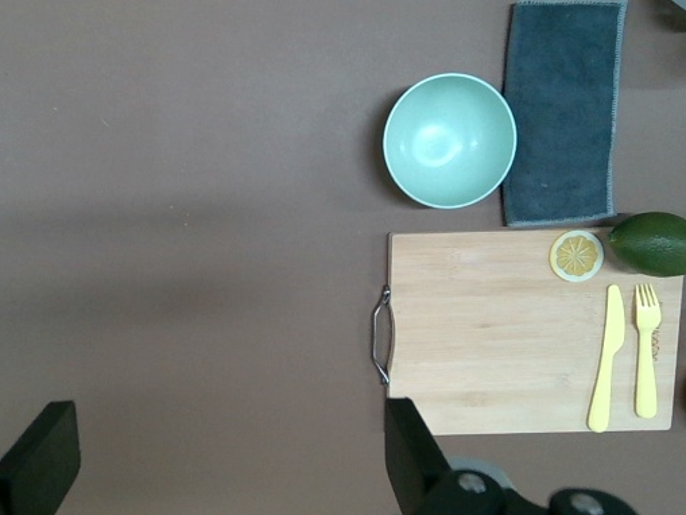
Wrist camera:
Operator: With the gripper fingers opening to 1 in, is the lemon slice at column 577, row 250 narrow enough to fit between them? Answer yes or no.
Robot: No
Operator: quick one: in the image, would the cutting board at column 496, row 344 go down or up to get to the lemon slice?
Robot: Up
